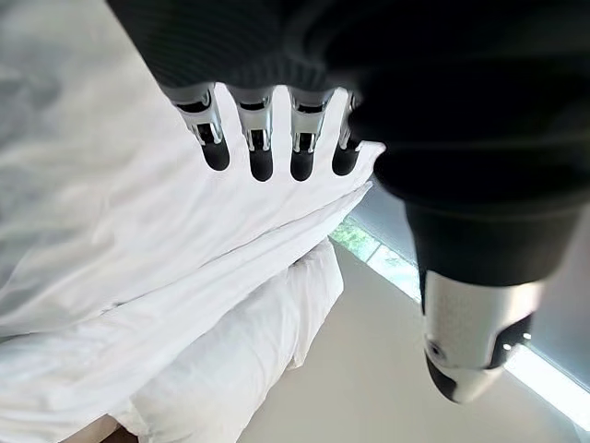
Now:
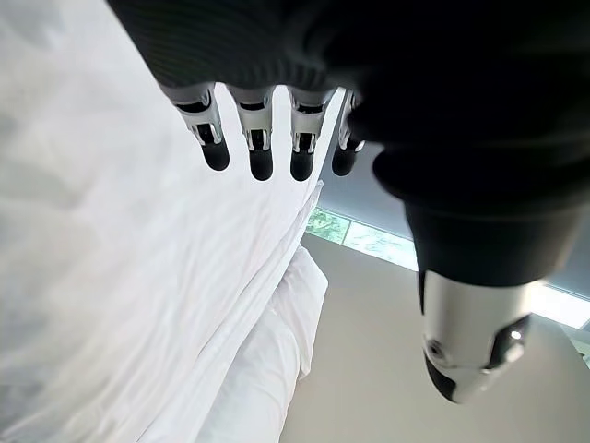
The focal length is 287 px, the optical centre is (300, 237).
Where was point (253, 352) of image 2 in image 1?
[256, 311]
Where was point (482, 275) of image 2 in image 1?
on the gripper
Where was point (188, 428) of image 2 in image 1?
[174, 330]
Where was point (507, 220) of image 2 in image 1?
on the gripper
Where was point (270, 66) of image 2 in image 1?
on the gripper
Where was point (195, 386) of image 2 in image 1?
[197, 287]
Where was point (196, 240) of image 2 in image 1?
hidden
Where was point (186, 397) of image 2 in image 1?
[185, 292]
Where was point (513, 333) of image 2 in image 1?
on the gripper
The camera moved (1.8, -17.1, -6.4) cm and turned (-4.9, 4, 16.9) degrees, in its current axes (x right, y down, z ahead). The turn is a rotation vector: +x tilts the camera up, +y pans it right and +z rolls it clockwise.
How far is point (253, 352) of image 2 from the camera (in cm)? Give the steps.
Match in image 1: (256, 311)
Lens distortion: small
Corrected for the turn = (256, 311) rotated by (4.9, -4, -16.9) degrees = (256, 299)
Shift in y = 299 - 352 = -53 px
Pixels from centre = 299 - 237 = 62 px
Depth = (focal length × move down - pixels from centre × move ahead) / shift = (287 × (-17.1) - 62 × (-6.4)) / (-53) = (-4907.7 - (-396.8)) / (-53) = -4510.9 / (-53) = 85.1 cm
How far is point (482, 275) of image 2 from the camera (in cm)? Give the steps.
Match in image 1: it moves with the camera, so can't triangulate
Depth by eye ≈ 7.1 cm
